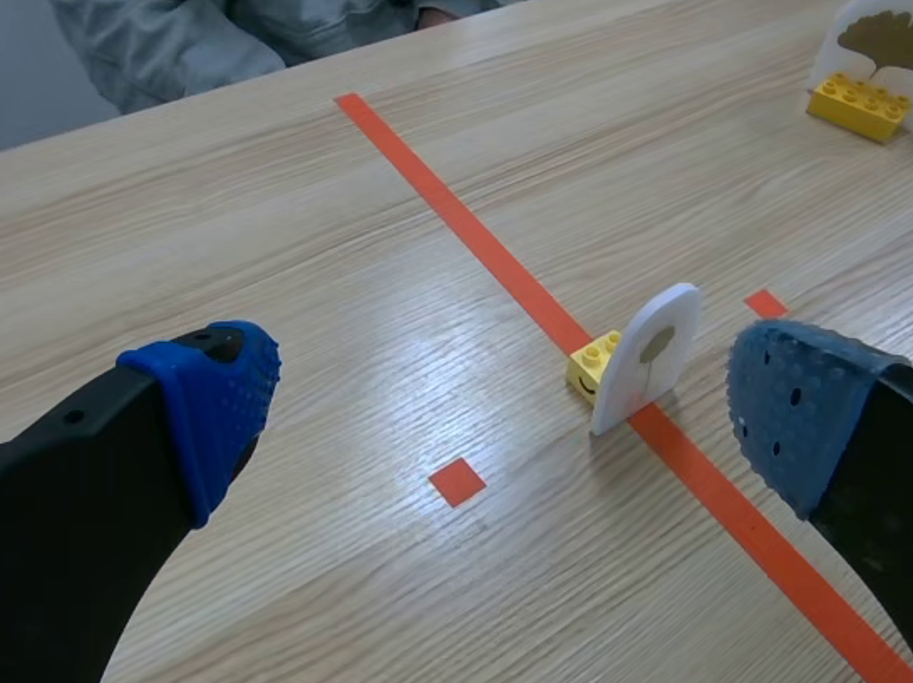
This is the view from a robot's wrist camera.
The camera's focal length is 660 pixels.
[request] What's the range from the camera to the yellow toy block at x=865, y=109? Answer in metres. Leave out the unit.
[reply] 0.493
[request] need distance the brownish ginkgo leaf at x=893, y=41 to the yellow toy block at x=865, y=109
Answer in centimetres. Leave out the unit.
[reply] 5.1
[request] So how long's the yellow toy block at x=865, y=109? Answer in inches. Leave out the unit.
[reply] 2.6
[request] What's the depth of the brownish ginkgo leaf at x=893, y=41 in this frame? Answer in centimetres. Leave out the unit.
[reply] 48.3
